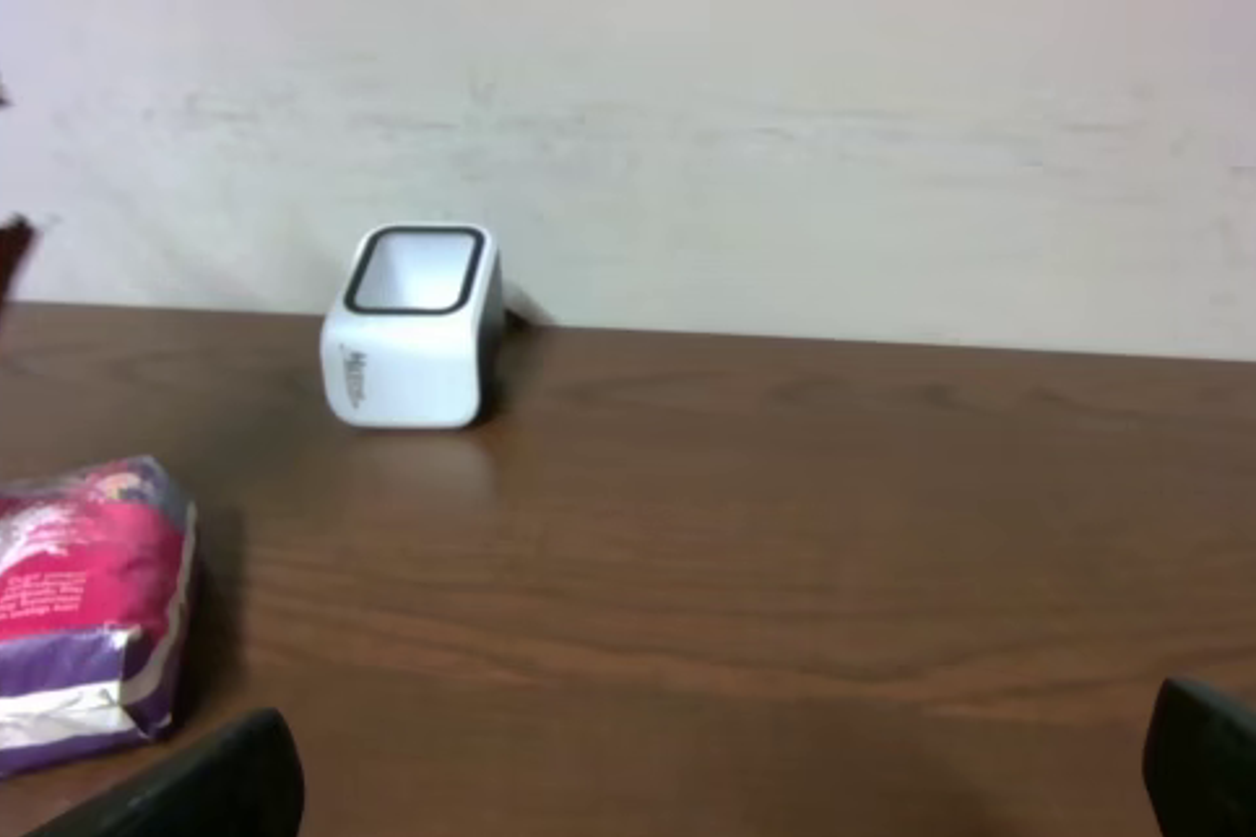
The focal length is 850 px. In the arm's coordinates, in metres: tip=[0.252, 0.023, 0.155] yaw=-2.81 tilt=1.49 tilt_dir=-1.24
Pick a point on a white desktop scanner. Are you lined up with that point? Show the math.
White desktop scanner: pixel (412, 326)
Spot straight below the gripper: below the picture
Offset right in the picture ≈ -0.161 m
Offset up in the picture ≈ 0.374 m
Picture right, in the arm's axes = (cos(yaw), sin(yaw)) = (cos(-2.81), sin(-2.81)) = (-0.946, -0.326)
Picture up, in the arm's axes = (-sin(yaw), cos(yaw)) = (0.326, -0.946)
Move = offset right * picture right + offset up * picture up = -0.161 * (-0.946, -0.326) + 0.374 * (0.326, -0.946) = (0.274, -0.301) m
Goal = tip + move = (0.252, 0.023) + (0.274, -0.301) = (0.526, -0.278) m
Length of the move = sqrt(0.274^2 + (-0.301)^2) = 0.407 m
Lined up (within 0.02 m)? 0.407 >= 0.02, so no
